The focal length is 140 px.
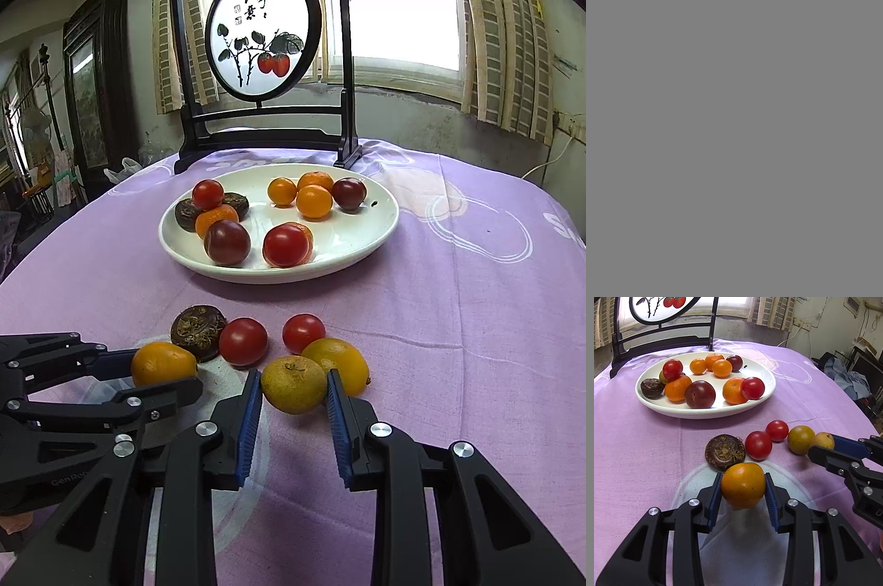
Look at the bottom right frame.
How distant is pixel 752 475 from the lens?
9.9cm

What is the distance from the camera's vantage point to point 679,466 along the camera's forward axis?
13.6 cm

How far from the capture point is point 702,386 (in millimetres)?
156

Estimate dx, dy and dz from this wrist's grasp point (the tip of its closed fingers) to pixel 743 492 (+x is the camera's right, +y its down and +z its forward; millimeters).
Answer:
(0, 0, -38)

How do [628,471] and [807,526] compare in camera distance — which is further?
[628,471]

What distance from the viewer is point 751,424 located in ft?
0.622

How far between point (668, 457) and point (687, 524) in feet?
0.330

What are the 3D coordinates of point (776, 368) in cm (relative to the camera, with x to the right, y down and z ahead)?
(10.5, -20.5, 33.2)

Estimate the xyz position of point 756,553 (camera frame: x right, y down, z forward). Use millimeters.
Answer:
(15, 101, 93)

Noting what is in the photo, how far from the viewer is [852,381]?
70.6 centimetres

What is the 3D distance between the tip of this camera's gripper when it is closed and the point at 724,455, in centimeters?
2.9

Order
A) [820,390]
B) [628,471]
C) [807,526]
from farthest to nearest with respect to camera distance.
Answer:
1. [820,390]
2. [628,471]
3. [807,526]

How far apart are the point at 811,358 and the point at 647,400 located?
134.1 centimetres

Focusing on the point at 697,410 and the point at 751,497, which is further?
the point at 697,410

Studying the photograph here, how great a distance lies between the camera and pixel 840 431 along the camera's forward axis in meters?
0.215

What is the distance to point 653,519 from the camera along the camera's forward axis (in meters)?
0.057

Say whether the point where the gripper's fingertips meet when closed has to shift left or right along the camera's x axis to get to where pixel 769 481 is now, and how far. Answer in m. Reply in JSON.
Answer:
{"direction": "right", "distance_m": 0.020}

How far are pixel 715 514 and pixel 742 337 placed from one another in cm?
114.6

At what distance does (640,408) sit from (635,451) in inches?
3.41

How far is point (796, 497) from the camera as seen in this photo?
0.433 feet

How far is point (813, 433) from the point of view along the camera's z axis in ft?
0.505

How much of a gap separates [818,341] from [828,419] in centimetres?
124.0

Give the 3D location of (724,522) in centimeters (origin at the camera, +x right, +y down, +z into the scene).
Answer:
(-1.3, 7.4, 10.9)

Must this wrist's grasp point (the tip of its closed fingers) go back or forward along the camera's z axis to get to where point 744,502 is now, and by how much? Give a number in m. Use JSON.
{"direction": "back", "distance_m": 0.036}

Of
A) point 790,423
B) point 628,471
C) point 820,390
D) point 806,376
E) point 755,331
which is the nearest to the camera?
point 628,471

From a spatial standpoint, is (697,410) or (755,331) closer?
(697,410)
